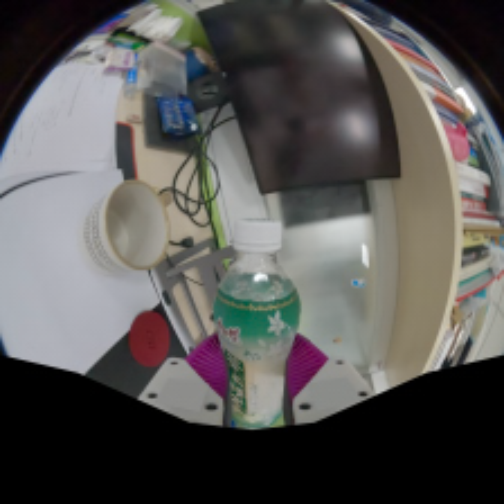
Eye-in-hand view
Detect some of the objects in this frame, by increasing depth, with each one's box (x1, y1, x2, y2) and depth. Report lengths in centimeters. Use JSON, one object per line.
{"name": "pink object", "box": [286, 335, 328, 400], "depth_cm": 10.1}
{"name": "pink object", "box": [187, 333, 227, 398], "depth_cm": 10.3}
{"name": "white mug", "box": [81, 180, 171, 274], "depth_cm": 21.1}
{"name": "red round coaster", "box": [128, 313, 171, 367], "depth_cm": 23.6}
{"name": "black cable", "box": [160, 106, 236, 234], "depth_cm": 40.3}

